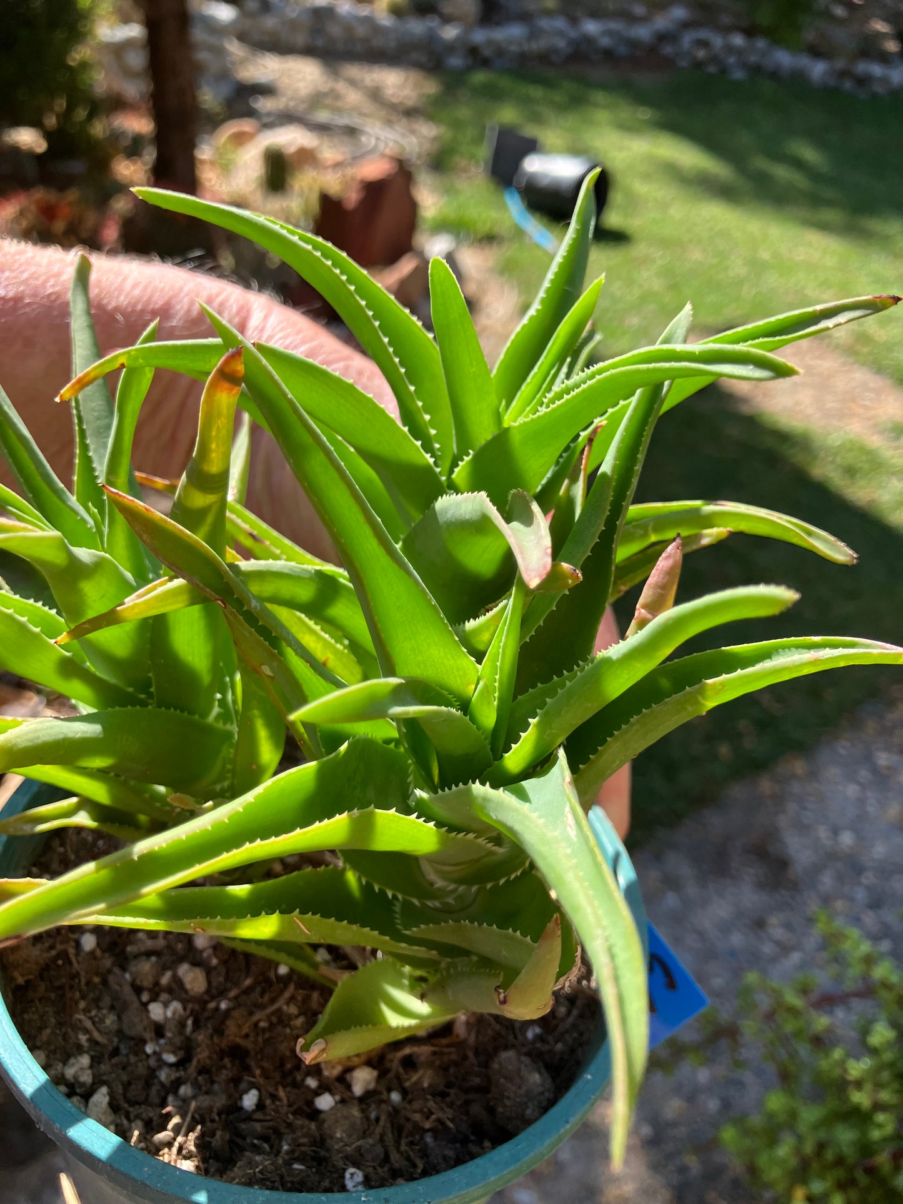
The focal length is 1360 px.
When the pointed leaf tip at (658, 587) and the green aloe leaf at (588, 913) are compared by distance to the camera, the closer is the green aloe leaf.
